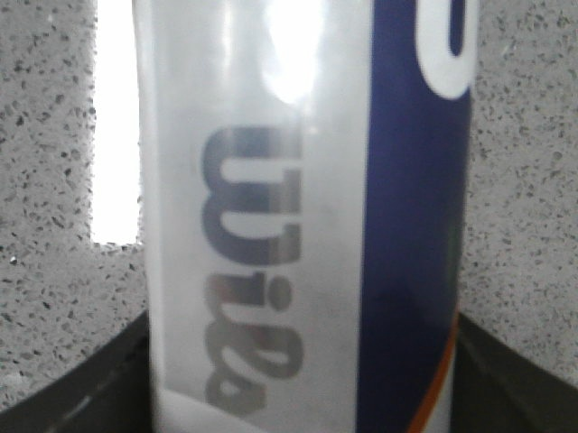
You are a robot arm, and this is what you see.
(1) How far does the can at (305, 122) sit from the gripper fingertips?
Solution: The fingertips are 2.8 inches from the can at (305, 122).
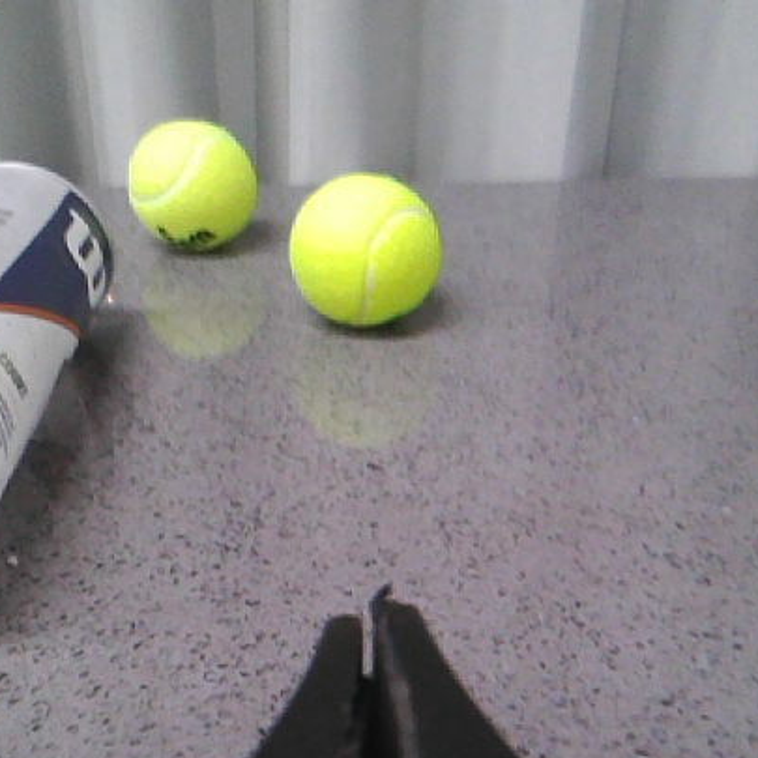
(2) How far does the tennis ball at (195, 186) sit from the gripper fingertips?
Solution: The fingertips are 16.1 inches from the tennis ball at (195, 186).
